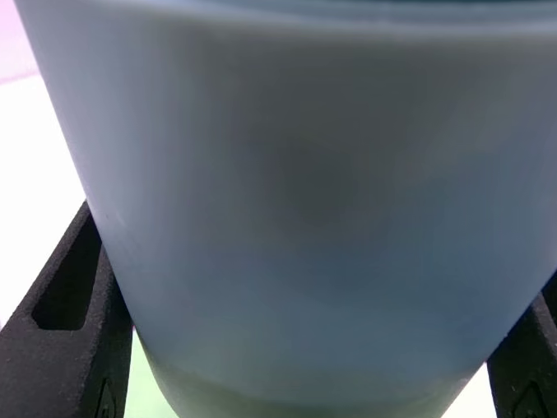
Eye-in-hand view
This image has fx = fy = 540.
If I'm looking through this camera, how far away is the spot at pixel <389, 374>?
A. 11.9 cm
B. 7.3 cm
B.
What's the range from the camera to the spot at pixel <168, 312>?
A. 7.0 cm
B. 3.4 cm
A.
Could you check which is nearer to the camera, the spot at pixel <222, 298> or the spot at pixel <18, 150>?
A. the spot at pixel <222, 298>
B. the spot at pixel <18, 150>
A.
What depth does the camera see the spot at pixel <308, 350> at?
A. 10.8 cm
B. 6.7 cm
B.
